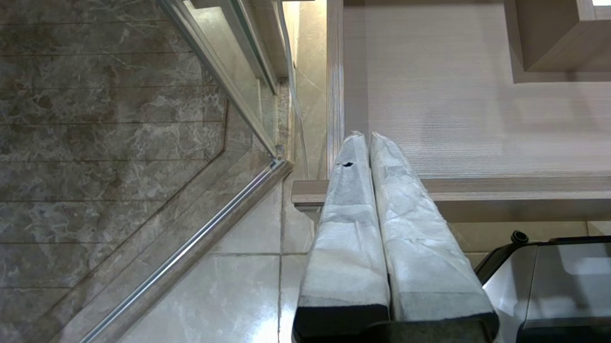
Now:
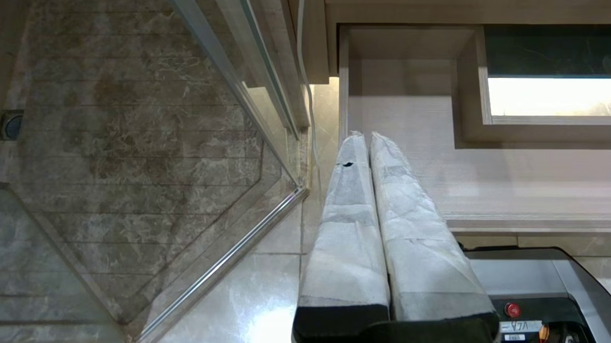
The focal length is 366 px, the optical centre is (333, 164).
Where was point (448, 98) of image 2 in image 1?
[500, 7]
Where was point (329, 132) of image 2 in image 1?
[319, 86]
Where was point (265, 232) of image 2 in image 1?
[230, 223]
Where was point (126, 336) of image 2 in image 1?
out of view
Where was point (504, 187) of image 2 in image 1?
[597, 140]
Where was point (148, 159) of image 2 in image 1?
[69, 127]
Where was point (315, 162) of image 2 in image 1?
[299, 127]
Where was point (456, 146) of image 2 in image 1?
[515, 78]
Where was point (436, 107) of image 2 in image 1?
[481, 22]
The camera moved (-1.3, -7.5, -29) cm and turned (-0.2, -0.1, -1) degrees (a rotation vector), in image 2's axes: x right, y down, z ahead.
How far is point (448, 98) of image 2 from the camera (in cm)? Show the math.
Same point in image 1: (500, 7)
Lens distortion: small
Corrected for the turn = (500, 7) rotated by (0.2, 0.1, 1) degrees = (504, 8)
Shift in y = 8 − 98 = -90 px
Pixels from centre = 8 − 164 = -156 px
Depth = (focal length × move down − pixels from centre × move ahead) ÷ shift = (366 × (-7.5) − (-156) × (-29)) ÷ (-90) = (-2745 − 4524) ÷ (-90) = -7269 ÷ (-90) = 80.8 cm
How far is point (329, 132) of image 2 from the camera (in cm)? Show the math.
Same point in image 1: (319, 86)
Lens distortion: small
Corrected for the turn = (319, 86) rotated by (0.2, 0.1, 1) degrees = (321, 84)
Shift in y = 84 − 132 = -48 px
Pixels from centre = 84 − 164 = -80 px
Depth = (focal length × move down − pixels from centre × move ahead) ÷ shift = (366 × (-7.5) − (-80) × (-29)) ÷ (-48) = (-2745 − 2320) ÷ (-48) = -5065 ÷ (-48) = 105.5 cm
